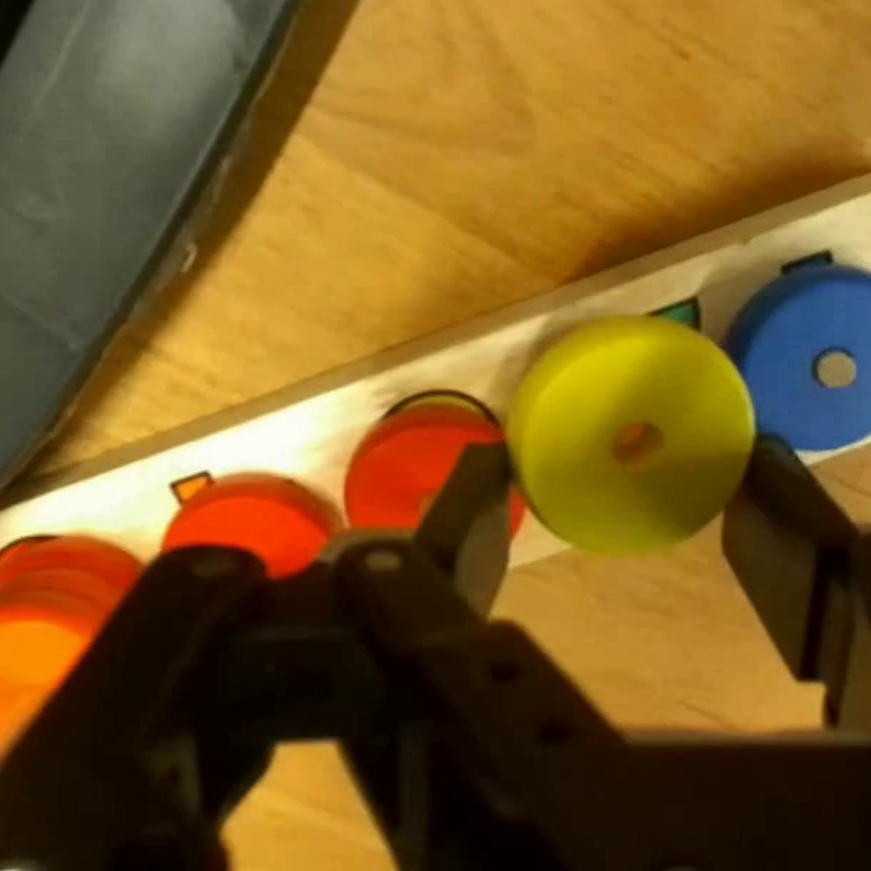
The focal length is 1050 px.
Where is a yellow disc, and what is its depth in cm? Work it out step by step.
Pixel: (596, 429)
Edge pixels: (514, 468), (750, 396)
Size in pixels = sqrt((750 - 514)**2 + (468 - 396)**2) = 247 px
Physical size ~ 3.6 cm
Depth = focal length * physical size / size in pixels = 1050 * 3.6 / 247 = 15.3 cm
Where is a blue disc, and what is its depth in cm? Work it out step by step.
Pixel: (803, 344)
Edge pixels: (789, 263), (869, 440)
Size in pixels = sqrt((869 - 789)**2 + (440 - 263)**2) = 194 px
Physical size ~ 3.9 cm
Depth = focal length * physical size / size in pixels = 1050 * 3.9 / 194 = 21.1 cm
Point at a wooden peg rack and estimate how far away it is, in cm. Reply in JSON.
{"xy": [309, 444], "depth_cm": 21.7}
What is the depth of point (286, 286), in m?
0.216
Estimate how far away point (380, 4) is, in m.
0.197
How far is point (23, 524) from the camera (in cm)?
22.0
